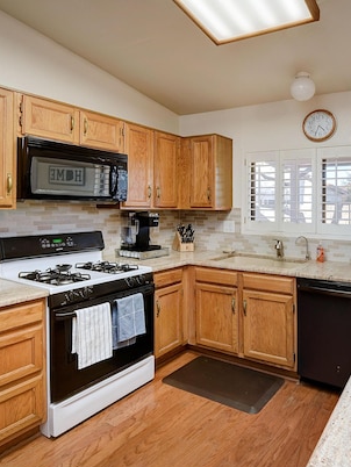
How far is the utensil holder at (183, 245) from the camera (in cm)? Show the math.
Edge pixels: (172, 243), (194, 243)
True size ≈ 22.3 cm
Size in pixels = 194 - 172 = 22 px
Focal length ≈ 370 px
Depth = focal length * true size / size in pixels = 370 * 22.3 / 22 = 375.0 cm
